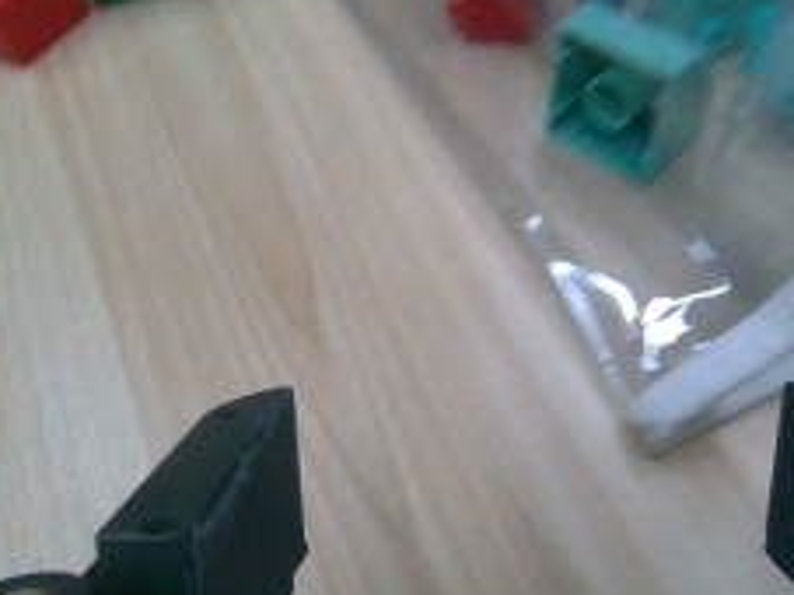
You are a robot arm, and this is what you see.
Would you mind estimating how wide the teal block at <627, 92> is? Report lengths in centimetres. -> 3.7
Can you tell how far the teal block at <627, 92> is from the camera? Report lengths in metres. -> 0.177
